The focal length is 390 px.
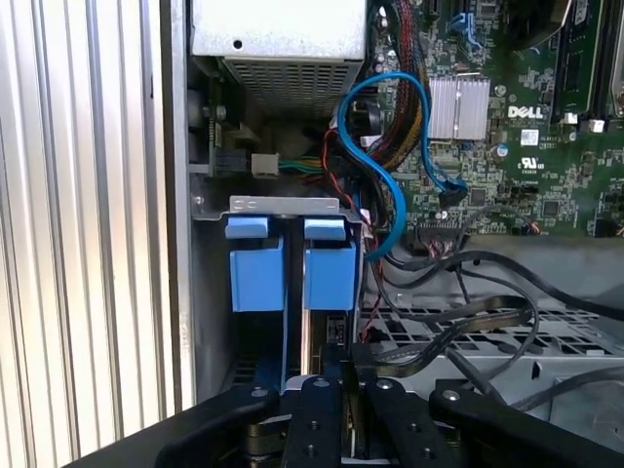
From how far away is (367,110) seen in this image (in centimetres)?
26.0

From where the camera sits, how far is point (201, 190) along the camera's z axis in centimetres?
15.9

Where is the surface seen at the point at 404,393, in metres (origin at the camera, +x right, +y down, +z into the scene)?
(0.026, 0.043, 0.108)

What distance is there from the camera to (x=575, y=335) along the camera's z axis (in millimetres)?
258

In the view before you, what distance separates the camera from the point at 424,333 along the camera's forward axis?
25.7 centimetres

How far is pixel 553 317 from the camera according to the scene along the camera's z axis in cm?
29.4

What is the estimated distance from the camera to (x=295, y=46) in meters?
0.138

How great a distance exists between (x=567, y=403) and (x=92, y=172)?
36.3 cm

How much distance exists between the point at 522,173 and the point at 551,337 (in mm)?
120

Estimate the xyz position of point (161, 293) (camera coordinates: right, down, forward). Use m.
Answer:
(-0.127, 0.046, 0.323)

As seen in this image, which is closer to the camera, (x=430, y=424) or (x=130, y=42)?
(x=430, y=424)

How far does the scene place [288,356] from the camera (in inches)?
7.79

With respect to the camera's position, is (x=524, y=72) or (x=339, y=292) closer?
(x=339, y=292)

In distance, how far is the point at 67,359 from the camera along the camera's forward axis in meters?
0.332

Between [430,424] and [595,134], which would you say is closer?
[430,424]

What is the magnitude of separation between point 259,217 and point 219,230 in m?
0.026

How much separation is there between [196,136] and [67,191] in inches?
8.14
